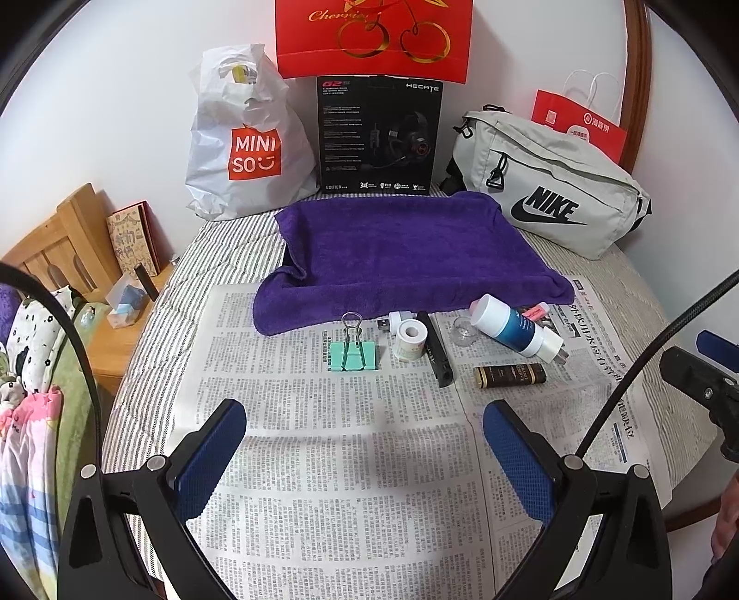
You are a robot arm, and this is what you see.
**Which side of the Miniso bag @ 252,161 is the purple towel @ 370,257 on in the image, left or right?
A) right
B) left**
A) right

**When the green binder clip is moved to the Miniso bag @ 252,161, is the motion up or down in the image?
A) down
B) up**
B) up

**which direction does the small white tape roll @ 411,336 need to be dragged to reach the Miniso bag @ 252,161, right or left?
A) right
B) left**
B) left

